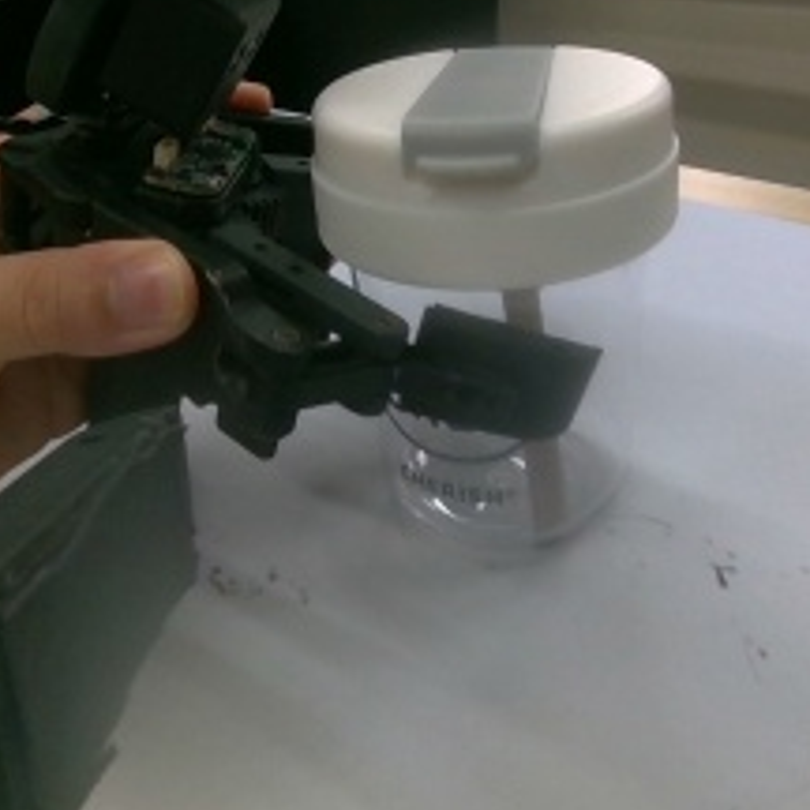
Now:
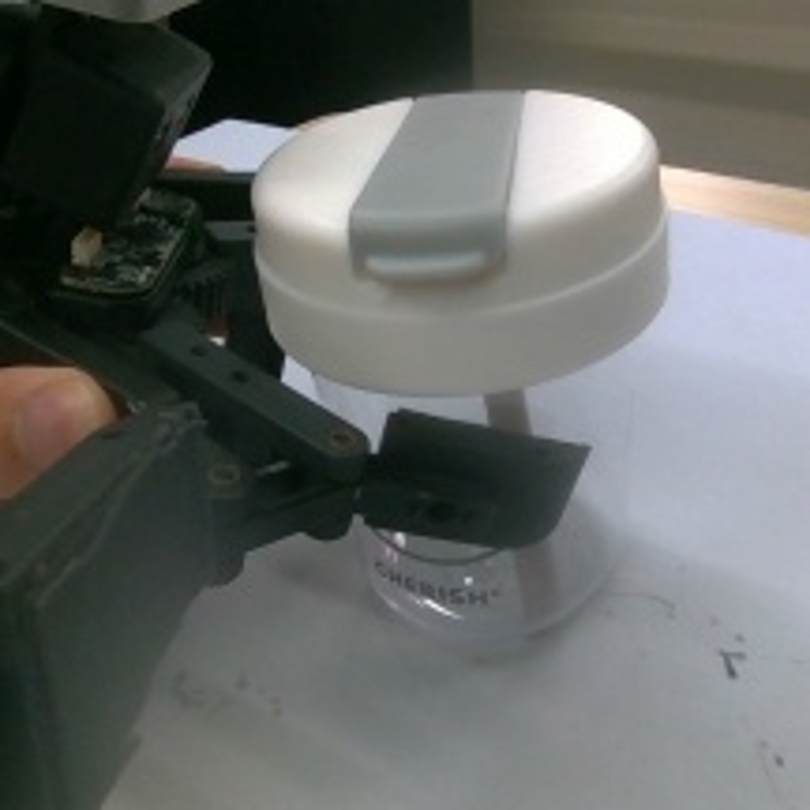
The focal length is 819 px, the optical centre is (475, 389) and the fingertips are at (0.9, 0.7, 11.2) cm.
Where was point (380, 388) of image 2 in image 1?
[418, 280]
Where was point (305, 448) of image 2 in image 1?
[355, 326]
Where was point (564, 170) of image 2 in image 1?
[589, 96]
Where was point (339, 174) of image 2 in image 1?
[392, 96]
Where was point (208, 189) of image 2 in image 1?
[263, 127]
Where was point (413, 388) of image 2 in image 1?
[446, 280]
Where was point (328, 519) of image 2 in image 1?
[370, 391]
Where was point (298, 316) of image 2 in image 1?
[348, 216]
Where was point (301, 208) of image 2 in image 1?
[358, 120]
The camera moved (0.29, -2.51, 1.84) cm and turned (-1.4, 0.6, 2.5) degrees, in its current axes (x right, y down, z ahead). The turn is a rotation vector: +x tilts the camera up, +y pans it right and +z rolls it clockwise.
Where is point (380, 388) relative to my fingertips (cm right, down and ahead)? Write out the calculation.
In image 1: (418, 280)
Lens distortion: small
Without the rotation = (418, 280) rotated by (1.4, -0.6, -2.5) degrees = (404, 262)
Disparity in y = 262 - 388 = -126 px
Pixels from centre = 262 - 389 = -127 px
Depth = (focal length · move down - pixels from centre · move ahead) / disparity = (819 · (-2.51) - (-127) · 1.84) / (-126) = (-2055.69 - (-233.68)) / (-126) = -1822.01 / (-126) = 14.5 cm
Right of the camera = (x - centre x) · depth / focal length = (380 - 475) · 14.5 / 819 = -1.7 cm
Down from the camera = (y - centre y) · depth / focal length = (388 - 389) · 14.5 / 819 = 0.0 cm
Offset = (right, down, depth) - fingertips = (-1.7, 0.0, 14.5) - (0.9, 0.7, 11.2) = (-2.6, -0.7, 3.3) cm
Is that point where the fingertips would close? no
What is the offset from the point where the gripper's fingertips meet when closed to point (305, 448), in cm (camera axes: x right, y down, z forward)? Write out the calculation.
In image 1: (355, 326)
Lens distortion: small
Without the rotation = (355, 326) rotated by (1.4, -0.6, -2.5) degrees = (343, 311)
Disparity in y = 311 - 448 = -137 px
Pixels from centre = 311 - 389 = -78 px
Depth = (focal length · move down - pixels from centre · move ahead) / disparity = (819 · (-2.51) - (-78) · 1.84) / (-137) = (-2055.69 - (-143.52)) / (-137) = -1912.17 / (-137) = 14.0 cm
Right of the camera = (x - centre x) · depth / focal length = (305 - 475) · 14.0 / 819 = -2.9 cm
Down from the camera = (y - centre y) · depth / focal length = (448 - 389) · 14.0 / 819 = 1.0 cm
Offset = (right, down, depth) - fingertips = (-2.9, 1.0, 14.0) - (0.9, 0.7, 11.2) = (-3.8, 0.3, 2.8) cm
Is that point where the fingertips would close? no
